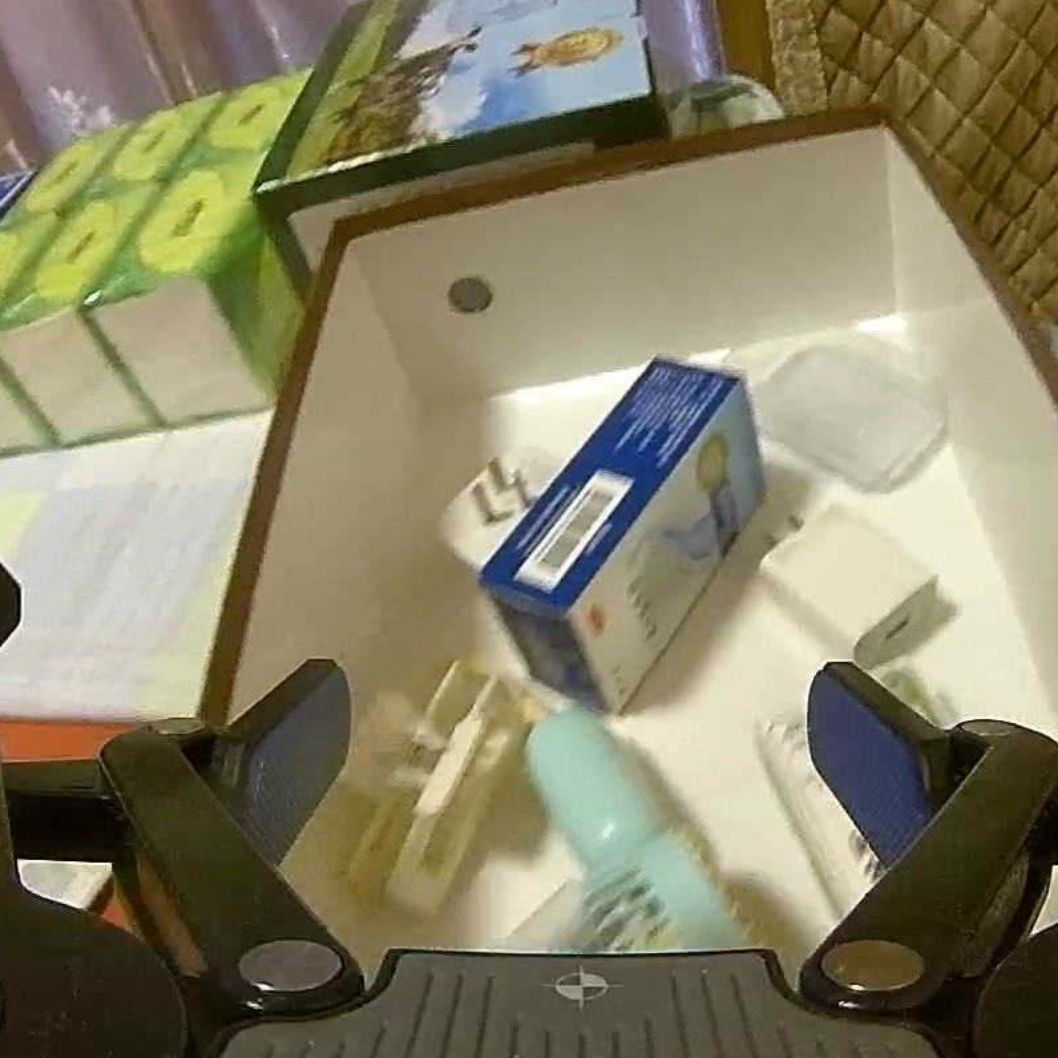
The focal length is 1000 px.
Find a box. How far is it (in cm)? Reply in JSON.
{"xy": [616, 550], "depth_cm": 32.3}
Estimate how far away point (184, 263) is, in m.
0.485
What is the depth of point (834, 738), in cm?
12.1
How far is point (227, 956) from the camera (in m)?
0.058
